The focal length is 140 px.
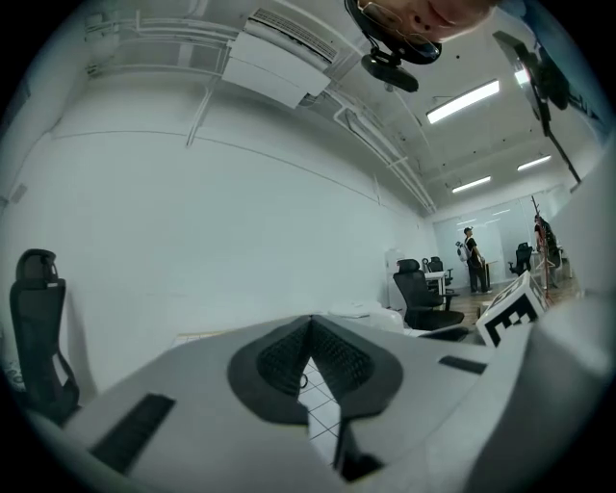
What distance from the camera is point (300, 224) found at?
118.1cm

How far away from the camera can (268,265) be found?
0.97 metres

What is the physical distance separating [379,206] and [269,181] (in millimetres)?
1773

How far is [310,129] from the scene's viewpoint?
1.52 metres

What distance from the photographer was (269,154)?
112.5 cm

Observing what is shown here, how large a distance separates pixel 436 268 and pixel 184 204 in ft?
15.96

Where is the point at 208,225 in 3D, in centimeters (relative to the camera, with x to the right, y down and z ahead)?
(-60.9, -12.3, 78.2)

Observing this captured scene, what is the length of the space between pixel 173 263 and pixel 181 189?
0.46m

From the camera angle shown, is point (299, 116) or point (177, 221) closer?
point (177, 221)

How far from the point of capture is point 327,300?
1.20 m

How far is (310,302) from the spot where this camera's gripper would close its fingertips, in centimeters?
106.7

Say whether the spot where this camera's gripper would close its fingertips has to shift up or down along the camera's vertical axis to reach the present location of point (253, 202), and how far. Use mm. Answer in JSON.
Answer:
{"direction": "up", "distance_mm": 362}

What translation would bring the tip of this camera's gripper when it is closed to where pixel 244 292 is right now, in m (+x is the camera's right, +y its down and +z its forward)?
(-0.404, 0.237, 0.735)

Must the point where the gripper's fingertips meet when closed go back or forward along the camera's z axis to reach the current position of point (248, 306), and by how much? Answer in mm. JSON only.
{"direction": "forward", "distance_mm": 730}

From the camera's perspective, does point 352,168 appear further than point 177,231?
Yes

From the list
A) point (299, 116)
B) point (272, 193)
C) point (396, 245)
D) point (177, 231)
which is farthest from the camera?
point (396, 245)

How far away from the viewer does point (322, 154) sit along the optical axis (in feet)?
5.07

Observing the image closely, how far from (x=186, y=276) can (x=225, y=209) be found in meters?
0.48

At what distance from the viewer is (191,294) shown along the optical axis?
664mm

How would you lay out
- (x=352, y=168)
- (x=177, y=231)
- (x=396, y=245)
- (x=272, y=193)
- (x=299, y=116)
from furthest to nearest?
1. (x=396, y=245)
2. (x=352, y=168)
3. (x=299, y=116)
4. (x=272, y=193)
5. (x=177, y=231)

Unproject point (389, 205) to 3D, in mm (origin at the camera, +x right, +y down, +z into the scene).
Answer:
(1463, -729, 2378)

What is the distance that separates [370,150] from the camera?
97.37 inches

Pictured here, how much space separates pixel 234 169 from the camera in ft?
3.03

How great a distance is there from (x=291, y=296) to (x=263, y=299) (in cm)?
20.9

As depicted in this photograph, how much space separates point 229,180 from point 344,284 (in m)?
1.30

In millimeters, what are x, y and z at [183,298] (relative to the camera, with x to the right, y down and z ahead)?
(-693, 290, 635)

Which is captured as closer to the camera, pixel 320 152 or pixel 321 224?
pixel 321 224
